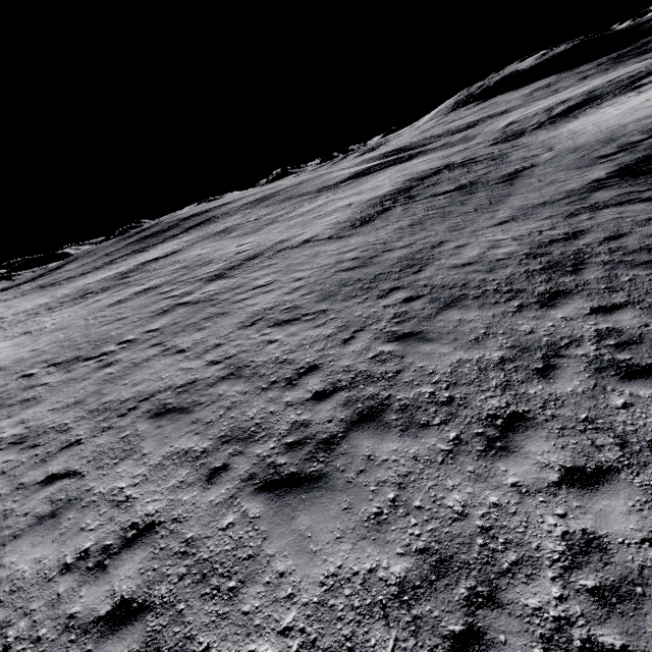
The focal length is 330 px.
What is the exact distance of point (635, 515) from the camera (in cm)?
343

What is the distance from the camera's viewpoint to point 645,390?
4648 mm

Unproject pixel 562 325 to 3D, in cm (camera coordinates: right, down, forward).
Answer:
(463, -1, 637)

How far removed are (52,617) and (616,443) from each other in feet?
24.7

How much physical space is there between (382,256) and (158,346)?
9.07 metres

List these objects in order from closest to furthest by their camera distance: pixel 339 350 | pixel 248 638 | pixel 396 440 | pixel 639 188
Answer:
1. pixel 248 638
2. pixel 396 440
3. pixel 339 350
4. pixel 639 188

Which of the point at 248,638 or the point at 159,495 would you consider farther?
the point at 159,495

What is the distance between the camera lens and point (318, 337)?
342 inches

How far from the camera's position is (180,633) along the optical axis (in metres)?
3.67

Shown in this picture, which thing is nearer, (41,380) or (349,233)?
(41,380)

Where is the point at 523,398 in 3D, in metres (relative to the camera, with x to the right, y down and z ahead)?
(3.09, 1.14, 5.11)

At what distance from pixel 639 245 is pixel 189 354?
12724 mm

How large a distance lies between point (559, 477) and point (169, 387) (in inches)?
333

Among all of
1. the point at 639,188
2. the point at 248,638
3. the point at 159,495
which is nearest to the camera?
the point at 248,638

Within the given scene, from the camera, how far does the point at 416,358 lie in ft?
22.1

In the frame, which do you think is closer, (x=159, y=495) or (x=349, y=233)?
(x=159, y=495)

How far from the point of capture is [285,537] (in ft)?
14.0

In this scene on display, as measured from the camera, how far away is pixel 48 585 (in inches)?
181

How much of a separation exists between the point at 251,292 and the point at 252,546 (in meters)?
10.9

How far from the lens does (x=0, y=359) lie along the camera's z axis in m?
16.6

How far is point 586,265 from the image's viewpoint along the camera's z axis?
812 cm

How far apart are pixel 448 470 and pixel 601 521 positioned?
1.60 metres

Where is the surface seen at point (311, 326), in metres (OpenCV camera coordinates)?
(-0.43, 0.01, 9.41)
